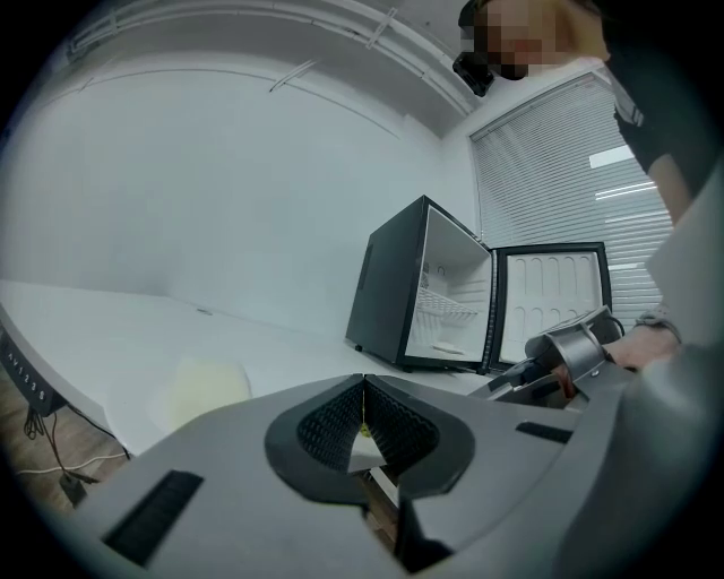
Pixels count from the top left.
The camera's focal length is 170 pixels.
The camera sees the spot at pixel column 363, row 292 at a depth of 25.1in.
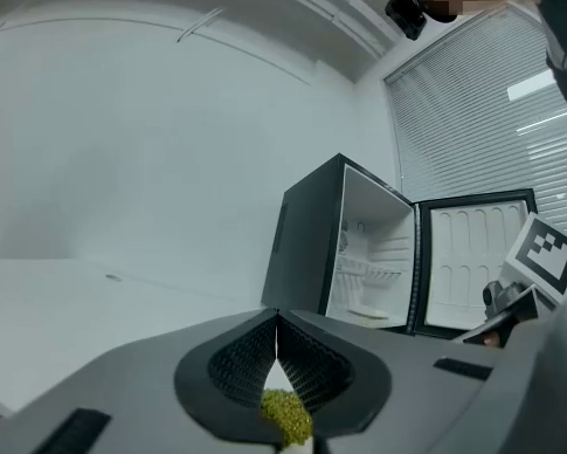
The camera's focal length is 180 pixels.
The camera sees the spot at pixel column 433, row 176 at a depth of 26.2in.
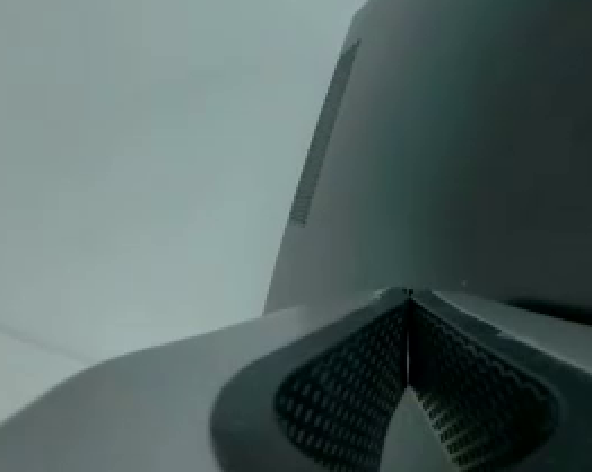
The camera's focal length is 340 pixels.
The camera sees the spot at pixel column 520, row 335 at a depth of 2.9in.
